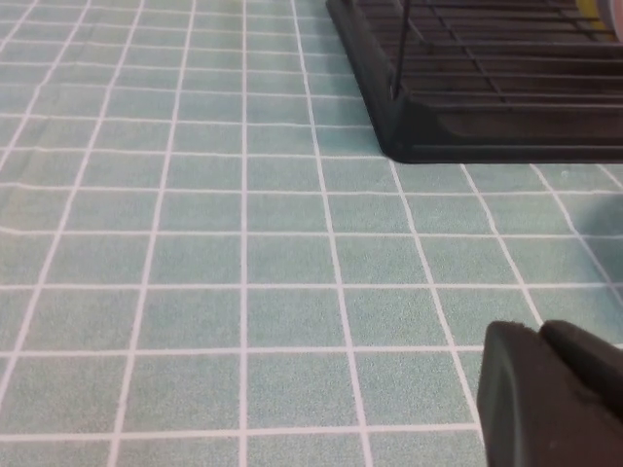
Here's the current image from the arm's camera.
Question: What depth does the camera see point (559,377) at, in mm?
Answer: Estimated at 88 mm.

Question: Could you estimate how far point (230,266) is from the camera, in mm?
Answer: Approximately 324 mm.

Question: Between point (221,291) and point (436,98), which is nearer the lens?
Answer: Point (221,291), I think.

